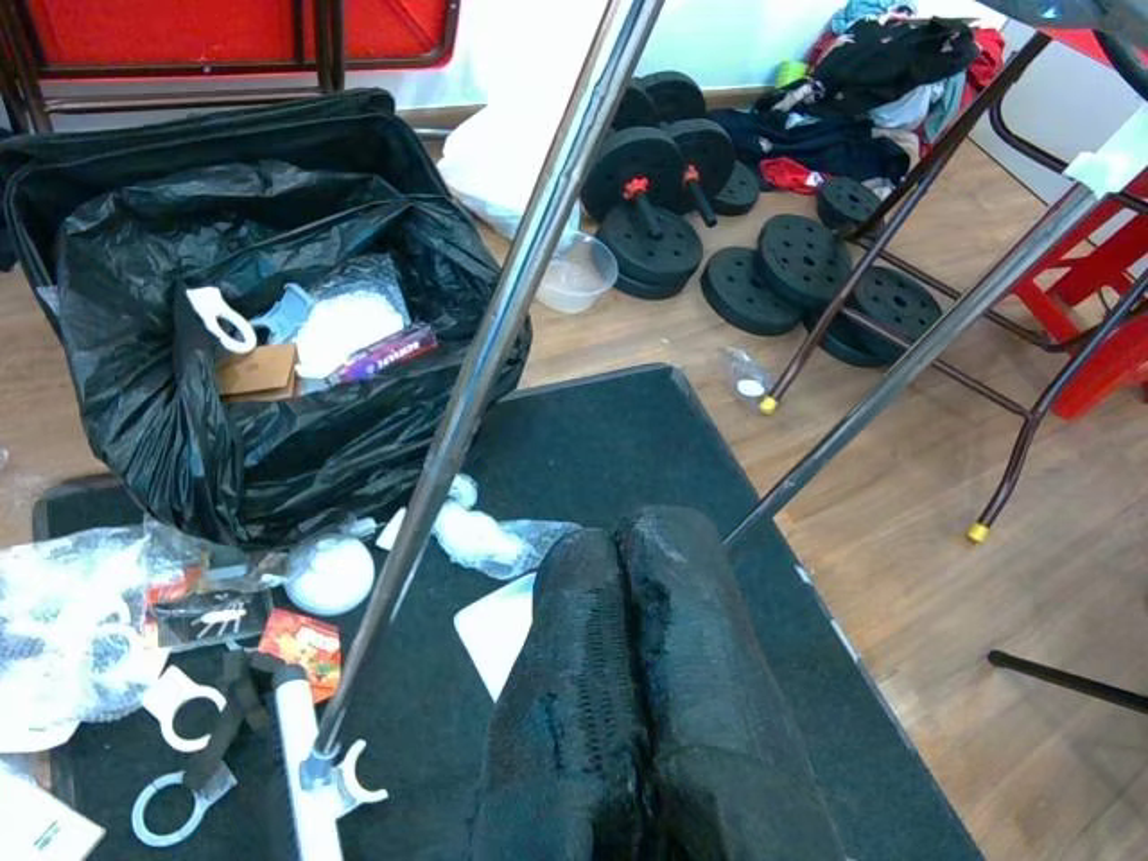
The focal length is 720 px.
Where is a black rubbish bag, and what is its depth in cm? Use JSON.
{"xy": [257, 205], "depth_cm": 79.3}
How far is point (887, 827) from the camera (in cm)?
86.7
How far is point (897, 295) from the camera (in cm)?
131.0
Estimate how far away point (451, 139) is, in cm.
113.1
